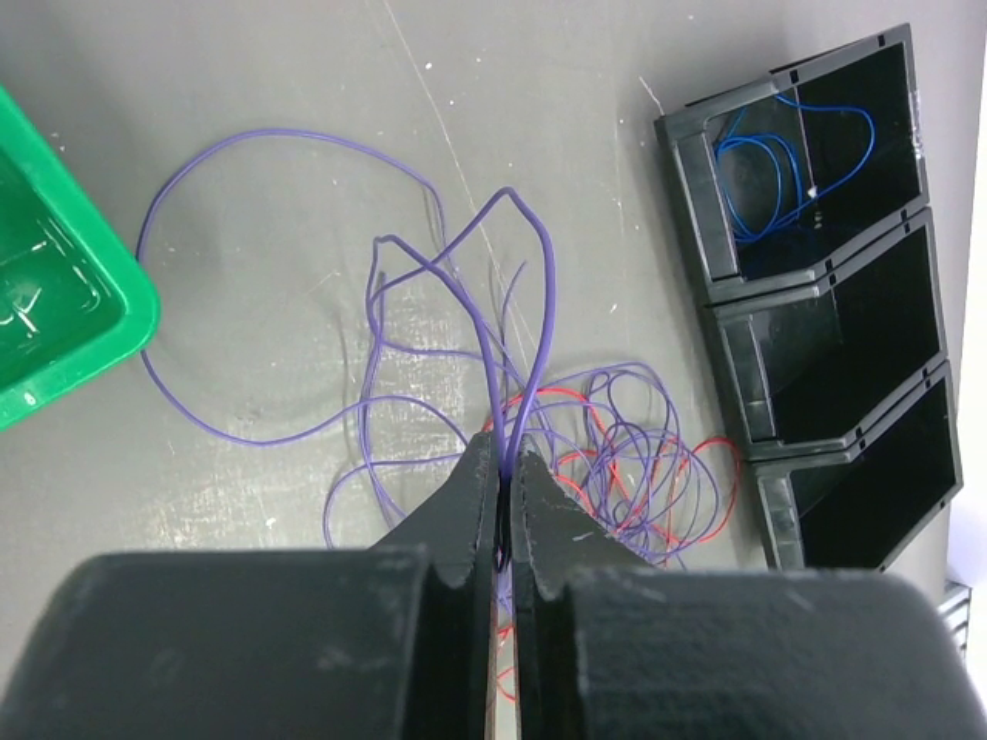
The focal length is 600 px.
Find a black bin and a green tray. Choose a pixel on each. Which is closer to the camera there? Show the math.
Black bin: pixel (745, 184), depth ≈ 43.3 cm
Green tray: pixel (80, 309), depth ≈ 24.3 cm
Depths: 24.3 < 43.3
Answer: green tray
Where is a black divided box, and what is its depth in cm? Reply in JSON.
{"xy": [796, 168], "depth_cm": 45.6}
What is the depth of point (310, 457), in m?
0.30
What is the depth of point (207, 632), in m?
0.03
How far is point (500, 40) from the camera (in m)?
0.33
